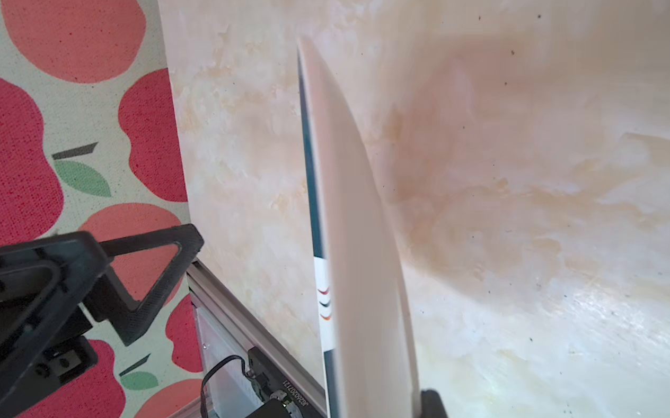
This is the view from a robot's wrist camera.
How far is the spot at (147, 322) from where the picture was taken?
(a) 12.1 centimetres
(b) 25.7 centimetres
b
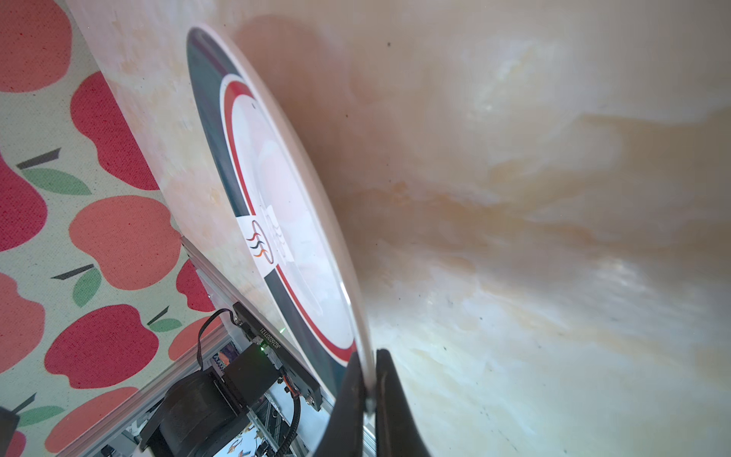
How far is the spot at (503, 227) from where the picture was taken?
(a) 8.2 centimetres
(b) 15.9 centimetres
a
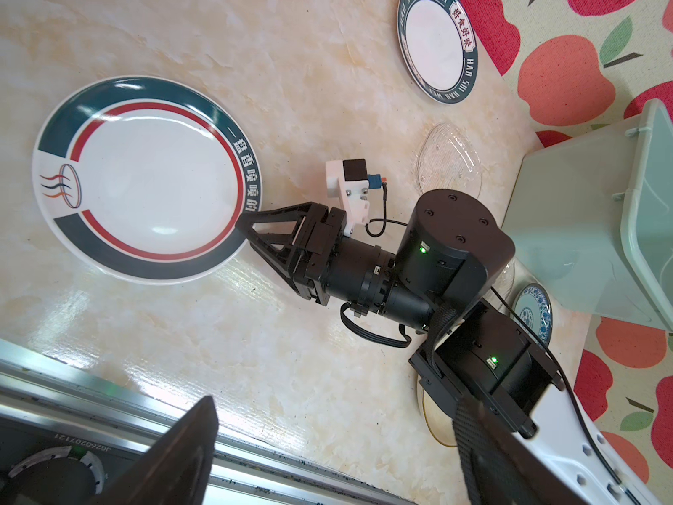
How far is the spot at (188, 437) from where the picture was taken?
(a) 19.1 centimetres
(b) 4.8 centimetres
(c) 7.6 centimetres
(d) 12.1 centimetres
c
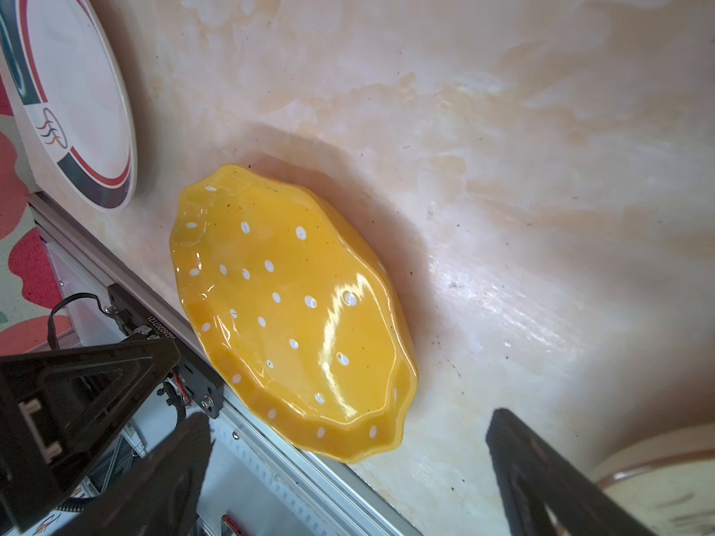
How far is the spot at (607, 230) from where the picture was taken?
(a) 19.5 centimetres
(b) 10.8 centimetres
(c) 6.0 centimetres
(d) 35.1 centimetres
b
